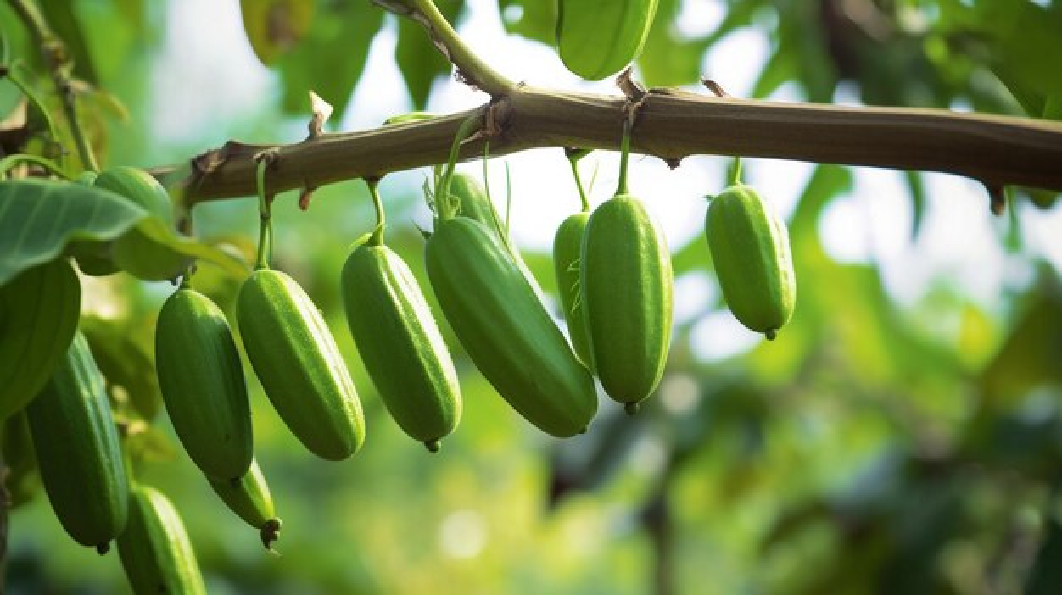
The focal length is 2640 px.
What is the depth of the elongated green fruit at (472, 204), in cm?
117.1
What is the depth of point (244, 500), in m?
1.138
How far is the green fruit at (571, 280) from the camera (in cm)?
115.8
